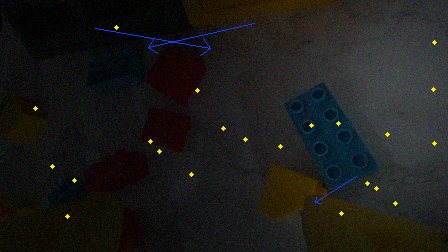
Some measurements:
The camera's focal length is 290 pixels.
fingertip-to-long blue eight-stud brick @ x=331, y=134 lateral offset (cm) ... 7 right
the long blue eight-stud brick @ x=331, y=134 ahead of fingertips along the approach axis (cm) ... 9
